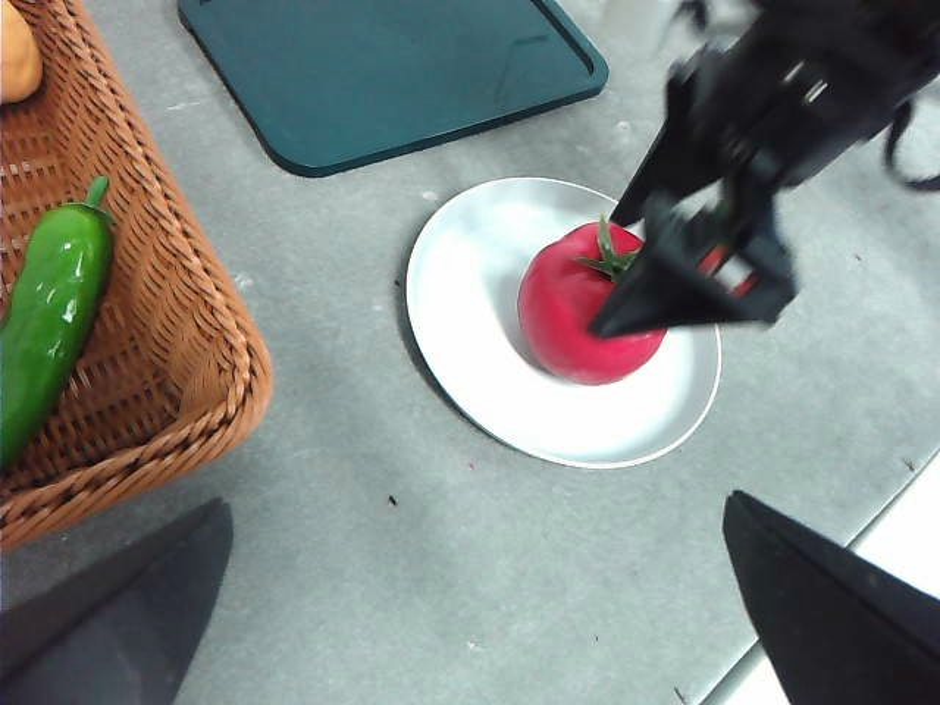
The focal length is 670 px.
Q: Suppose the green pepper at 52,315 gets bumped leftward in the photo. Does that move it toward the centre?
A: no
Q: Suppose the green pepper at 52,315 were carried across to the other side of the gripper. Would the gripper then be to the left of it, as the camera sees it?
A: yes
